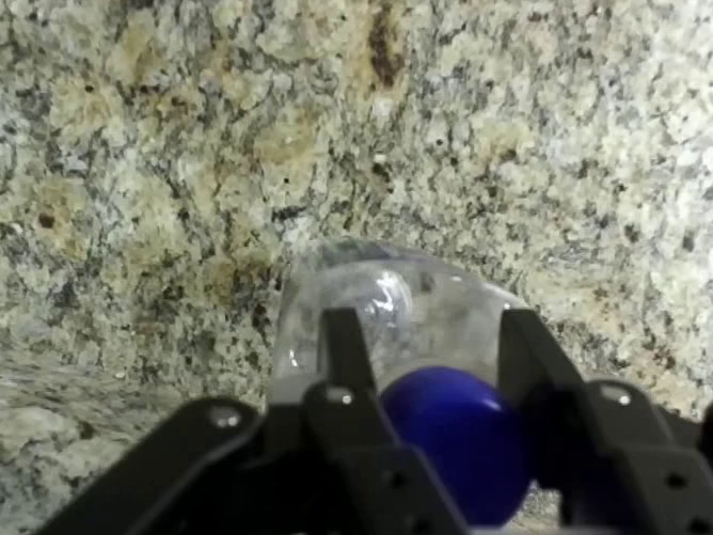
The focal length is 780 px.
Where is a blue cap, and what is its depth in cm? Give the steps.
Location: (461, 442)
Opposite edges: (417, 372), (521, 503)
Apparent size = √((521 - 417)² + (503 - 372)²) = 167 px
Physical size ≈ 3.0 cm
Depth = focal length · physical size / apparent size = 780 · 3.0 / 167 = 14.0 cm
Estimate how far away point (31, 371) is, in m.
0.287
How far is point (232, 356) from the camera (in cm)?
33.7
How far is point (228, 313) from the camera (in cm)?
33.5
